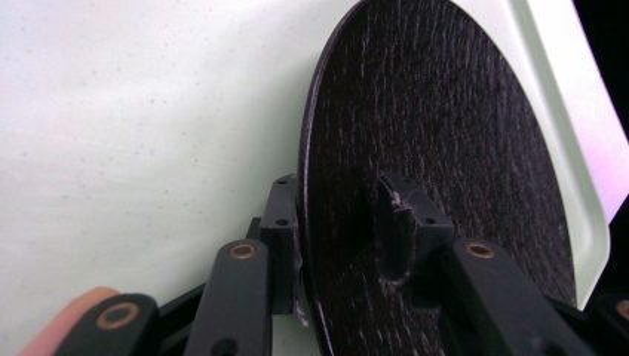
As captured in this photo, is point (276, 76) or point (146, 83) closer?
point (146, 83)

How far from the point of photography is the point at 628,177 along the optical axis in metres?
0.33

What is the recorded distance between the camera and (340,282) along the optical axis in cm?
8.6

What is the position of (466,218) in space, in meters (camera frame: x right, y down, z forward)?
(0.077, 0.020, 0.162)

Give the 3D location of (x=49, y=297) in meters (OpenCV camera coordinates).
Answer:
(-0.069, 0.031, 0.083)

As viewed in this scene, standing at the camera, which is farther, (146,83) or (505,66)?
(505,66)

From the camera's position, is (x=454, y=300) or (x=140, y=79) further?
(x=140, y=79)

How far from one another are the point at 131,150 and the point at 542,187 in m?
0.23

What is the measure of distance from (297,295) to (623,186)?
0.40 metres

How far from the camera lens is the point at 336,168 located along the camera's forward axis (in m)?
0.10

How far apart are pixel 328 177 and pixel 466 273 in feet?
0.14

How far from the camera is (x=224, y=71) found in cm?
11.9

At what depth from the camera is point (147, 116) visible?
0.10 meters

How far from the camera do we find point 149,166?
0.330ft

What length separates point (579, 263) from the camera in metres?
0.25

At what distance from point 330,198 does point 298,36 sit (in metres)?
0.08

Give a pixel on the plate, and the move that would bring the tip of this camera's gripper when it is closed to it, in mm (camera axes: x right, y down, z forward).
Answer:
(429, 171), offset (44, -11, 36)

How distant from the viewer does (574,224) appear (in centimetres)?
25.5
